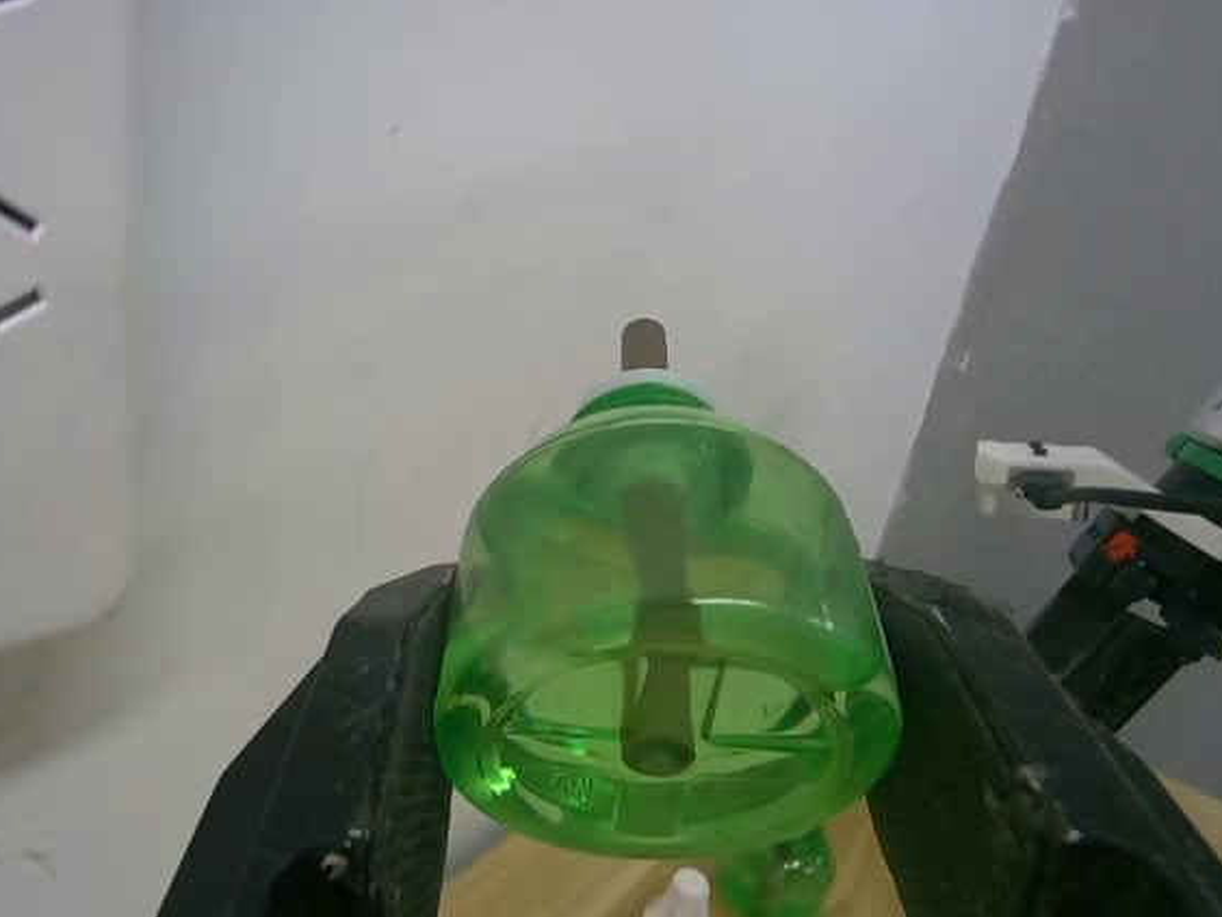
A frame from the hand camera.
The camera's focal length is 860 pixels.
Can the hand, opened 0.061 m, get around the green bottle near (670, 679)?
yes

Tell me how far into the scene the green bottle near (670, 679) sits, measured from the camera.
0.074 m

